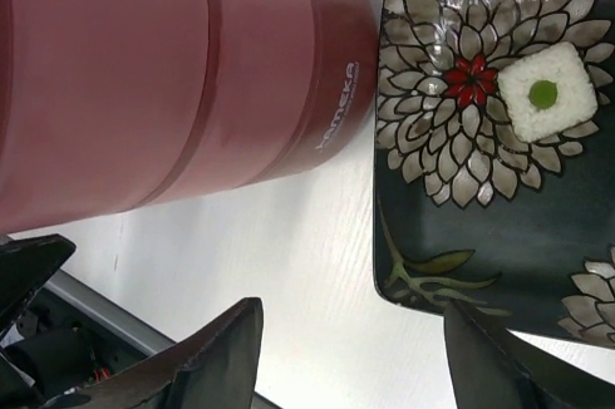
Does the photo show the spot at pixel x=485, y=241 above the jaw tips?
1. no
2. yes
2
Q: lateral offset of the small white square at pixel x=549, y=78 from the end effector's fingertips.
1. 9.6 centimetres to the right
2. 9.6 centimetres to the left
1
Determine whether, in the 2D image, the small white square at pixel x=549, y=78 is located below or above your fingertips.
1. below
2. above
2
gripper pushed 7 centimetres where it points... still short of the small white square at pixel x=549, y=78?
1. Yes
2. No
1
